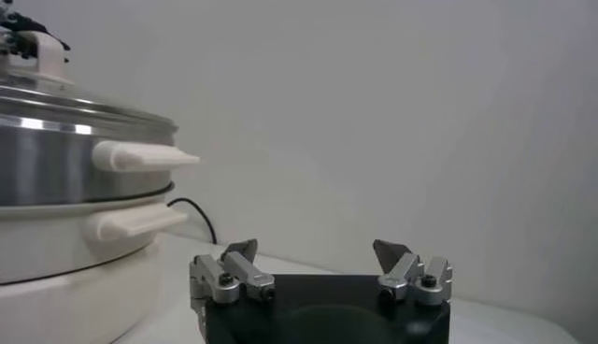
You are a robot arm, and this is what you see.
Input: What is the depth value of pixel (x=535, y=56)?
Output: Approximately 45.7 cm.
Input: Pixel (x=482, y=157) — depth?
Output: Approximately 48.4 cm.
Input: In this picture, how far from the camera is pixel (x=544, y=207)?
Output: Approximately 46.5 cm.
